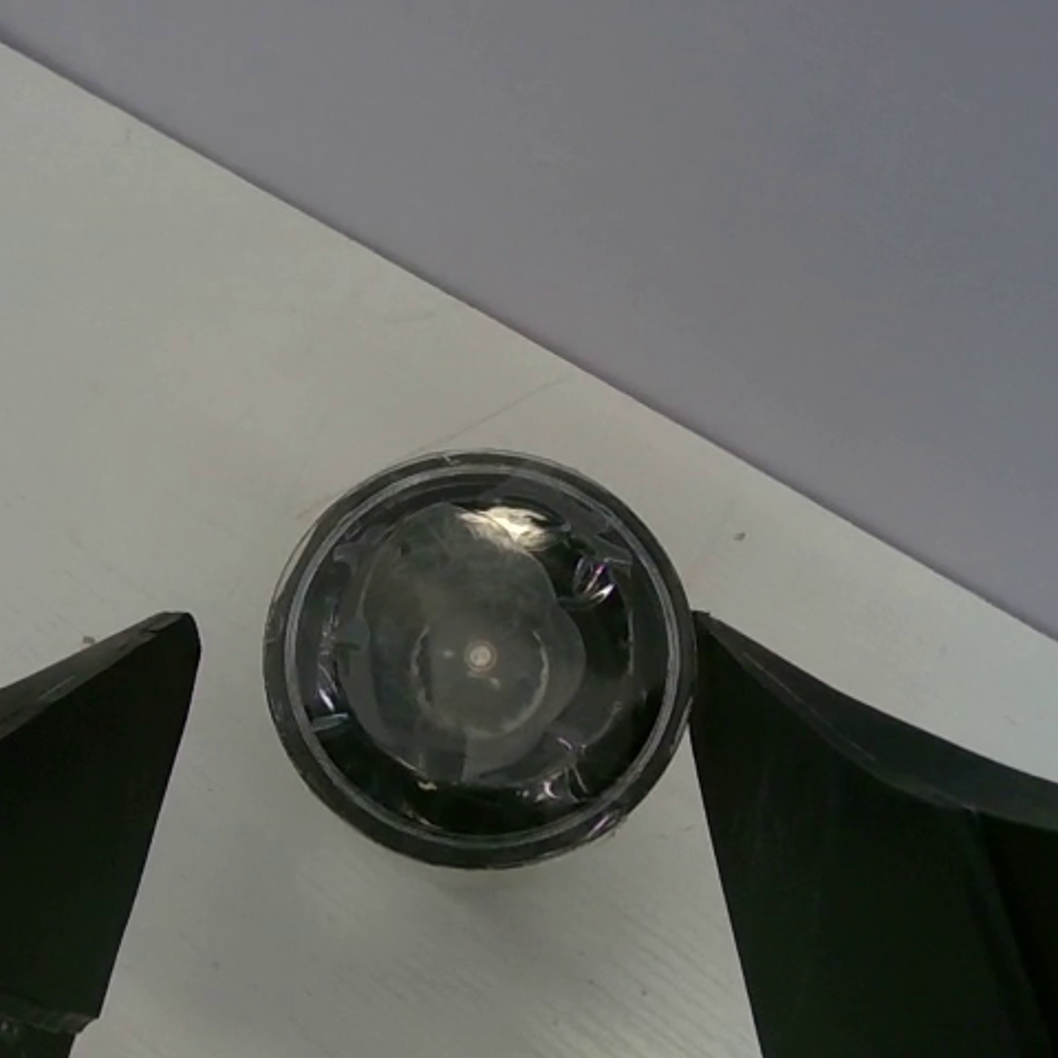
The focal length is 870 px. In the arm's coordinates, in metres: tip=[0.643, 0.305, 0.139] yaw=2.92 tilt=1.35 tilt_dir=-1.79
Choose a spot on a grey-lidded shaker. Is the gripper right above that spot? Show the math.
Grey-lidded shaker: at (472, 664)
Where the gripper would land: (436, 638)
Gap right in the image ≈ 0.006 m
Gap up in the image ≈ -0.013 m
Image right, in the arm's axes = (cos(yaw), sin(yaw)) = (cos(2.92), sin(2.92)) = (-0.976, 0.220)
Image up, in the arm's axes = (-sin(yaw), cos(yaw)) = (-0.220, -0.976)
Move = gap right × image right + gap up × image up = 0.006 × (-0.976, 0.220) + (-0.013) × (-0.220, -0.976) = (-0.003, 0.014) m
Goal = tip + move = (0.643, 0.305) + (-0.003, 0.014) = (0.640, 0.319) m
Distance to move = √((-0.003)² + 0.014²) = 0.014 m
Lined up (within 0.02 m)? 0.014 < 0.02, so yes
